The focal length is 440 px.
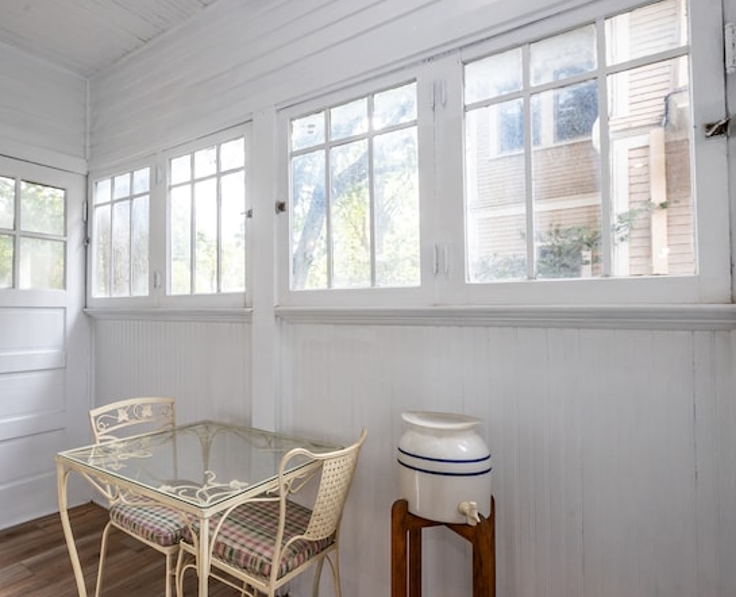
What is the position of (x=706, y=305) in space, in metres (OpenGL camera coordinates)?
(0.87, -0.02, -1.18)

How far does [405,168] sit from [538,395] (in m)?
0.94

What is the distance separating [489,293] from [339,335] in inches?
25.7

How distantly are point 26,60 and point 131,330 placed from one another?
1.79m

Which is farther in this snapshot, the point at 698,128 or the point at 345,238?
the point at 345,238

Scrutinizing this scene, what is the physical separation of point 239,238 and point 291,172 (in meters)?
0.45

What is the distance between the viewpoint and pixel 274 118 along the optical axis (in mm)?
2031

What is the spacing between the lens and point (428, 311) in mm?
1586

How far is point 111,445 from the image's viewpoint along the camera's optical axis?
1.73 metres

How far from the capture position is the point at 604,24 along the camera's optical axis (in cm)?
136

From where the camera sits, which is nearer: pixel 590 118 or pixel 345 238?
pixel 590 118

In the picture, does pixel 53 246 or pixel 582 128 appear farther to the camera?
pixel 53 246

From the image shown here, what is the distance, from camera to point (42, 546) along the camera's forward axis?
2314 millimetres

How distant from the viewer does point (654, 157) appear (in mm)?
1321

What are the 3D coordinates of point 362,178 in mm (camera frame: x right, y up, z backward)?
(-25, 489, -1816)

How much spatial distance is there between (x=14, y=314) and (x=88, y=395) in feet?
2.30

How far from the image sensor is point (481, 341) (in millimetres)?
1541

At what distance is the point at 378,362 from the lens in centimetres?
175

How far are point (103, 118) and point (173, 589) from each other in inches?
111

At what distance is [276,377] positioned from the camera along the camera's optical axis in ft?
6.55

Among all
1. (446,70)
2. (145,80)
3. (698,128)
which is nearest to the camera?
(698,128)

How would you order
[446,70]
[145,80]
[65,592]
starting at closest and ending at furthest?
[446,70], [65,592], [145,80]

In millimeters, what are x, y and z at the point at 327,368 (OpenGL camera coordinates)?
(-176, -299, -1888)
